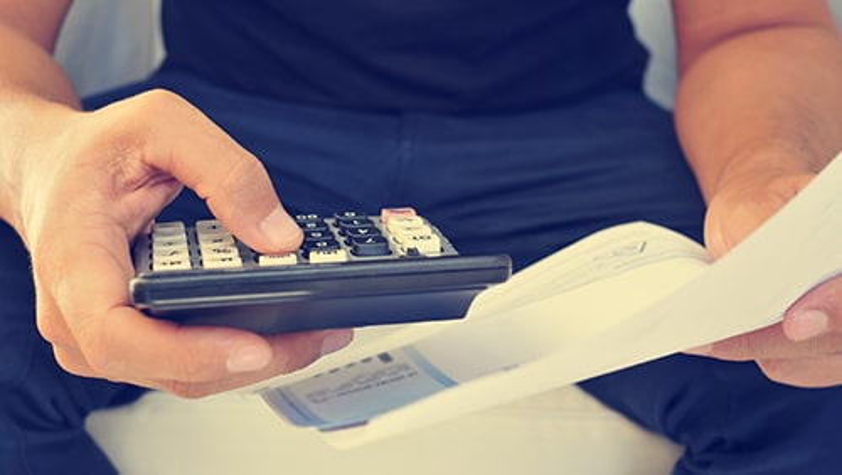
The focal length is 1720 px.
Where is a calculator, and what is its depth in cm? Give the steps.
Location: (312, 275)
Endpoints: (130, 282), (511, 272)
Apparent span = √((511 − 130)² + (282 − 272)²) = 381 px
True span ≈ 10.8 cm
Depth = focal length × true span / apparent span = 1720 × 10.8 / 381 = 48.8 cm
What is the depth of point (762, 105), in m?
0.66
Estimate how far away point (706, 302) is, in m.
0.49
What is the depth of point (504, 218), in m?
0.66
